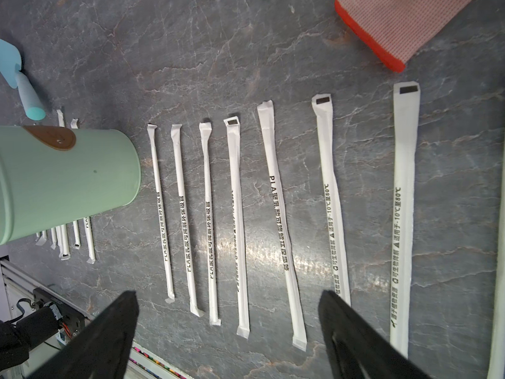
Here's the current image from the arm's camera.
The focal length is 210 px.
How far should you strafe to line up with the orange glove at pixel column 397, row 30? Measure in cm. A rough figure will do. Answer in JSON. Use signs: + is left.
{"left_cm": -12}
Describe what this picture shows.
Several long, thin white paper-wrapped sticks with printed text lie in a row on a dark veined surface, beside a light green cylindrical container, with part of a red-edged fabric item at the top and dark gripper fingers at the bottom.
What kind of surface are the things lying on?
A dark grey, marble-patterned surface
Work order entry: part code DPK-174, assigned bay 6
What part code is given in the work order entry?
DPK-174
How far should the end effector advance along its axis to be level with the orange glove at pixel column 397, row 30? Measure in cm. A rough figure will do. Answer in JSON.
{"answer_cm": 11}
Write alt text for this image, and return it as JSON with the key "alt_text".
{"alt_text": "Row of slim white printed paper wrappers on a dark stone-look surface next to a pale green container, seen from above a gripper"}
